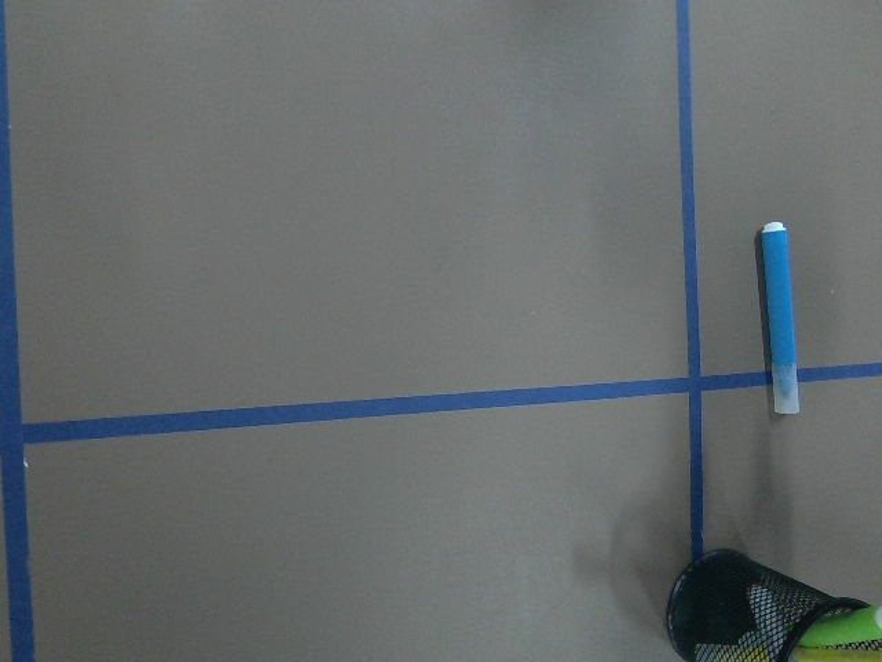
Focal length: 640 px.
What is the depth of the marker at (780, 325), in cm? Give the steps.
True size ≈ 13.2 cm
Endpoints: (773, 222), (787, 412)
Size in the image = √((787 − 773)² + (412 − 222)²) = 191 px
Distance = focal length × true size / size in the image = 640 × 13.2 / 191 = 44.2 cm
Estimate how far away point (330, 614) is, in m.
0.360
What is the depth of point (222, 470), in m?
0.341
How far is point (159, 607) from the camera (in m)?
0.332
